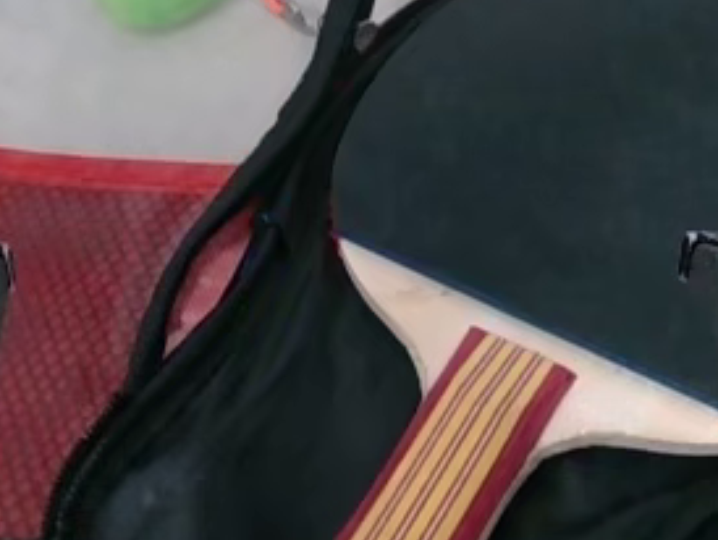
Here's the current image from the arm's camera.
Estimate the camera's range to pixel column 488, row 501.
It's 23.1cm away.

Pixel column 645, row 169 is how far from the camera?
Estimated at 27.9cm.

Let me know the depth of pixel column 470, row 179.
The depth is 28.0cm.

